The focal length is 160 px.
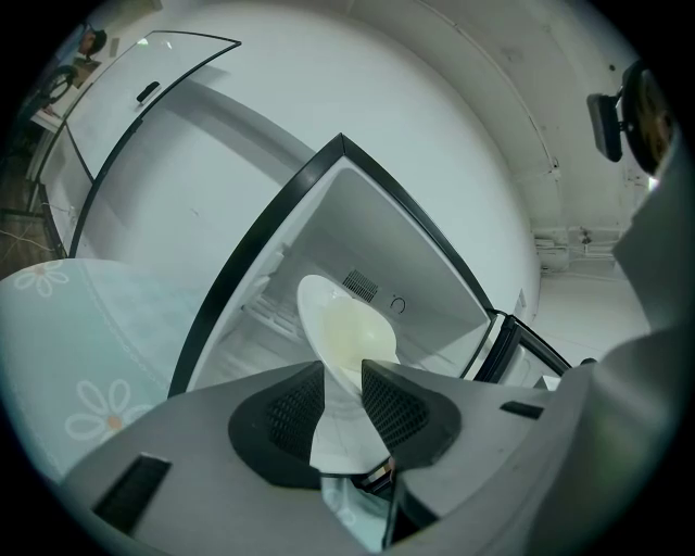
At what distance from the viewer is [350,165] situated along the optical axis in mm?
156

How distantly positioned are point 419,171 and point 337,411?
3.574 feet

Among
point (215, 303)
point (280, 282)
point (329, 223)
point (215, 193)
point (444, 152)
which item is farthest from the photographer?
point (444, 152)

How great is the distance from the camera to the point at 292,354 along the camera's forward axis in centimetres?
36.8

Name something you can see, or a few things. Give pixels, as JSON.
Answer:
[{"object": "plate", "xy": [345, 325]}]

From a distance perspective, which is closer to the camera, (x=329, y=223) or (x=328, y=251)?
(x=329, y=223)

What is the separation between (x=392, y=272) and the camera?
0.357 metres

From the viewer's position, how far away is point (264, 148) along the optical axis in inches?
25.06

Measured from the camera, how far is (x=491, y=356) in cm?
22.7

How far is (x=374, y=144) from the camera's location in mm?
656

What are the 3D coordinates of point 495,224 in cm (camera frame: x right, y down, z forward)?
(116.9, -43.1, 100.9)

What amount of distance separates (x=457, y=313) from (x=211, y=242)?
93.9 cm

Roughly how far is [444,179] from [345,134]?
0.617 m

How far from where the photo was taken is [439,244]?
19.8 centimetres

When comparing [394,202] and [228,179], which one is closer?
[394,202]

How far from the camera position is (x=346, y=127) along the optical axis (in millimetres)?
606

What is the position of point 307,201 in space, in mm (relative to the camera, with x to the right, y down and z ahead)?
(-39, -75, 149)

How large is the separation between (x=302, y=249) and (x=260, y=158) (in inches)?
26.95
